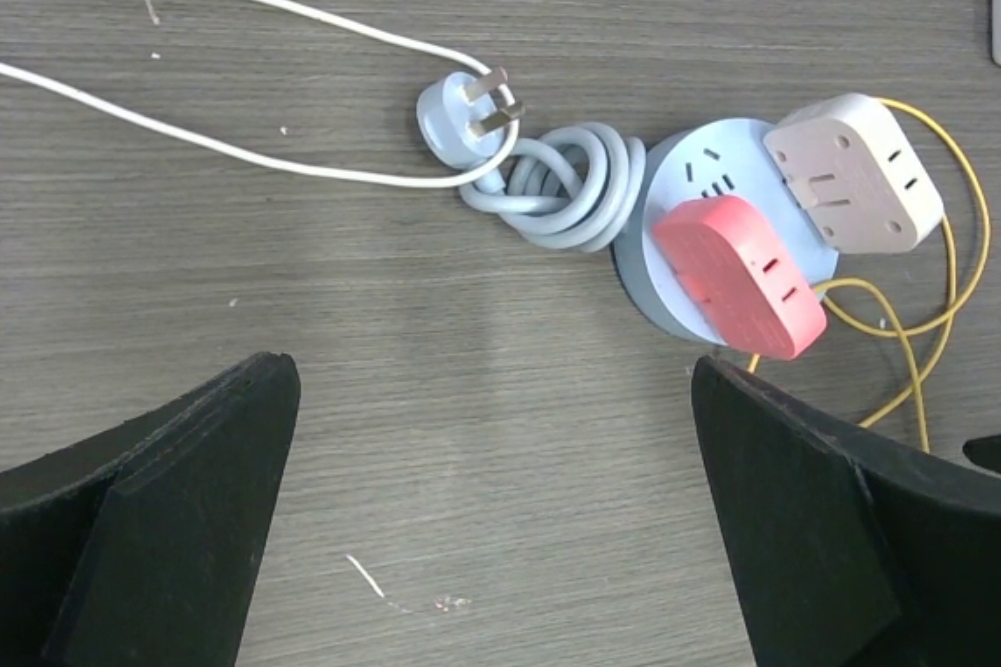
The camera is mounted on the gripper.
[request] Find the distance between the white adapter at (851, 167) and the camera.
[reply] 10.2 inches
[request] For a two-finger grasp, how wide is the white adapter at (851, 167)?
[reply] 2.0 inches
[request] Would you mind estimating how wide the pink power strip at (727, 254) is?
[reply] 2.7 inches
